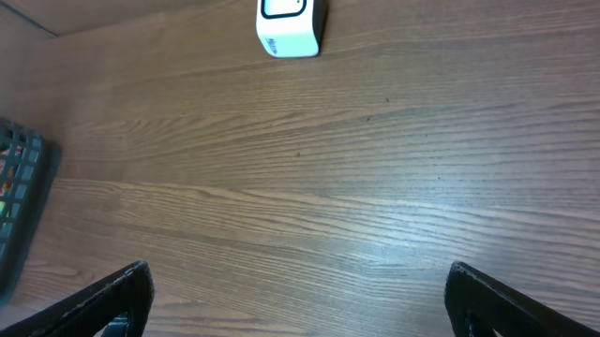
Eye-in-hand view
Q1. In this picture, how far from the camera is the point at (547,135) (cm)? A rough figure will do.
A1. 32

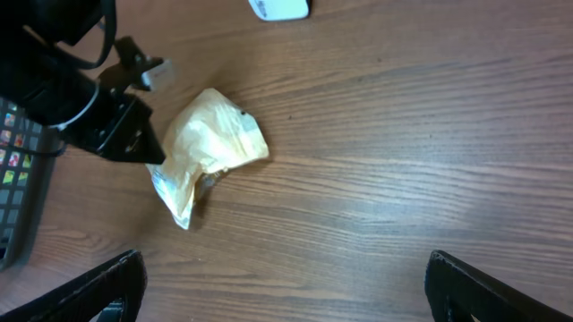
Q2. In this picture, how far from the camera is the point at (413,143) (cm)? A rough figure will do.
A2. 34

